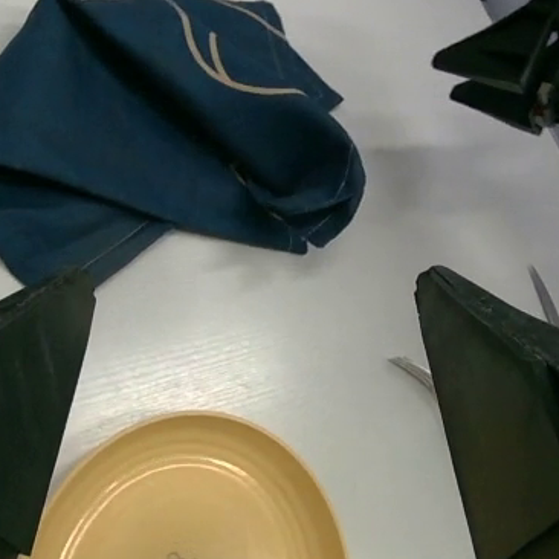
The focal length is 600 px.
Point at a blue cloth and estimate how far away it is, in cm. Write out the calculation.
Pixel: (132, 118)
Edges: (111, 1), (146, 246)
Span in pixels = √((146 - 111)² + (246 - 1)²) = 247 px
Real span ≈ 18.0 cm
Depth = focal length · real span / span in pixels = 600 · 18.0 / 247 = 43.7 cm
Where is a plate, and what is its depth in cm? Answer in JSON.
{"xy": [190, 491], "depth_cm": 36.3}
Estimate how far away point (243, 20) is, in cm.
50.5
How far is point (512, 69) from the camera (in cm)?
44.0
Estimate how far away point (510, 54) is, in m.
0.441
